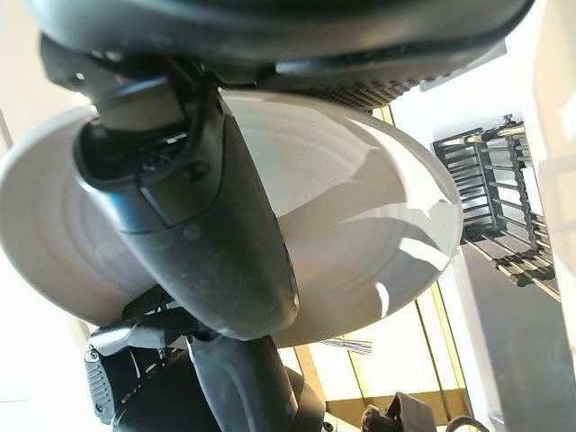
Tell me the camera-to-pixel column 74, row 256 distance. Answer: 14.9 centimetres
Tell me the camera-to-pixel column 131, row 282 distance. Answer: 17.5 centimetres
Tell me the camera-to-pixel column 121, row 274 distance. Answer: 17.1 centimetres
